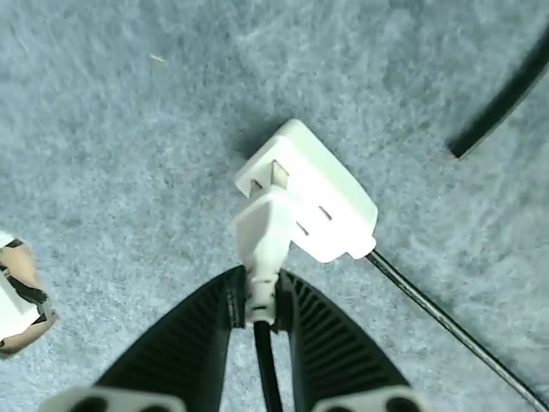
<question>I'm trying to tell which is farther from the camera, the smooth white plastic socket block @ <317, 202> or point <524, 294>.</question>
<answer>Point <524, 294> is further.</answer>
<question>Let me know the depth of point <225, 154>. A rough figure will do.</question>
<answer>It's about 15 centimeters away.</answer>
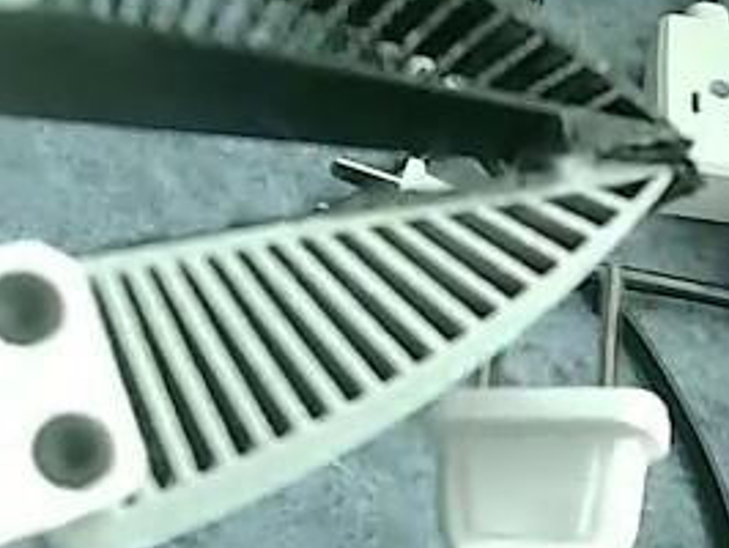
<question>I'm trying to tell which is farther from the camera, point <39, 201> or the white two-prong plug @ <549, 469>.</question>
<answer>Point <39, 201> is further.</answer>
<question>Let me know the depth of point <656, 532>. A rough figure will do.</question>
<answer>It's about 24 centimeters away.</answer>
